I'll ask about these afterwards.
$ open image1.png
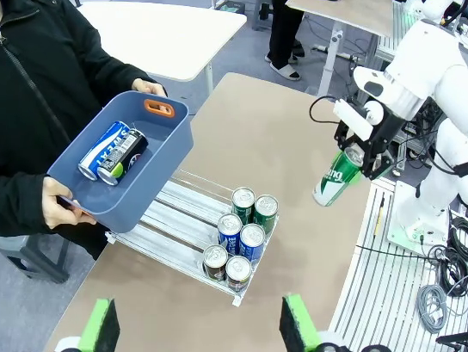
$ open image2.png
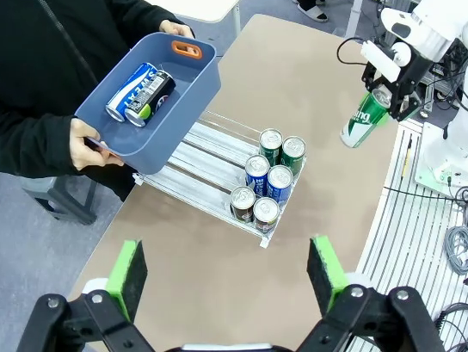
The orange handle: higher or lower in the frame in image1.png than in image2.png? Lower
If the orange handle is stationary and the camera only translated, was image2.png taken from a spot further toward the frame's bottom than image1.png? Yes
